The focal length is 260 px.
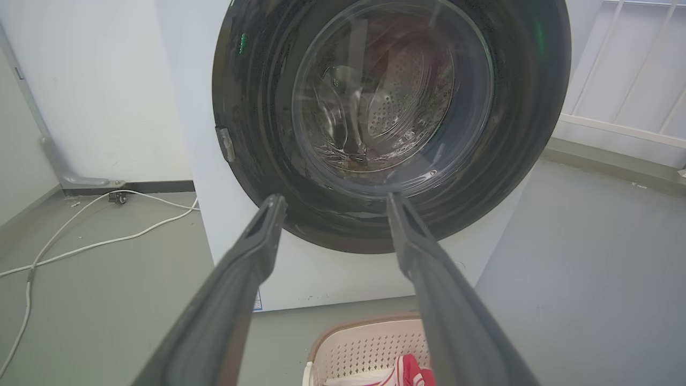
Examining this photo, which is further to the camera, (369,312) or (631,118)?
(631,118)

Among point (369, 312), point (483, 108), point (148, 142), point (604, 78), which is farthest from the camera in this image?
point (604, 78)

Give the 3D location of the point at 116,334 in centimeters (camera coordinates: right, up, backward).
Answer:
(-51.1, -33.8, -55.9)

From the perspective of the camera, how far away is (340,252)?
21.46 inches

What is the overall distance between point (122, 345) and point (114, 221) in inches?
21.20

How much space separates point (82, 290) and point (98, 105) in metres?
0.61

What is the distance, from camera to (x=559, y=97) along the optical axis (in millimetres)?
376

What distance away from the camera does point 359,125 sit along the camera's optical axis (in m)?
0.46

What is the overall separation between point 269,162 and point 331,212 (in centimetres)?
14.2

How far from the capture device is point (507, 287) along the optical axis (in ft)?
2.36

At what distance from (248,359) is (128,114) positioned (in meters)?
0.91

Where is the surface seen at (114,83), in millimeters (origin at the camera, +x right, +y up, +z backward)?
(-761, 335, -838)

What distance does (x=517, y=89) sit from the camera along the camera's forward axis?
0.39 meters

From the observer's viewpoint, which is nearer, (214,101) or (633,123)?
(214,101)

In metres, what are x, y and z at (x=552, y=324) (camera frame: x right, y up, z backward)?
(0.512, -0.343, -0.618)

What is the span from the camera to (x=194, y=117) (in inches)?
13.99

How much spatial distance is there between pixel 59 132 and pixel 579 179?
7.262 ft

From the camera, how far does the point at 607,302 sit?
2.192 feet

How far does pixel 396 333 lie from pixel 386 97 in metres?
0.43

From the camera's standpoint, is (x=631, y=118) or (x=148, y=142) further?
(x=631, y=118)

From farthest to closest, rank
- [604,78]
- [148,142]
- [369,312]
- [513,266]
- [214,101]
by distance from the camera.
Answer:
[604,78], [148,142], [513,266], [369,312], [214,101]

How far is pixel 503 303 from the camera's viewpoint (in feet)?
2.21

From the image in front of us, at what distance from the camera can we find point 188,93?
0.34m
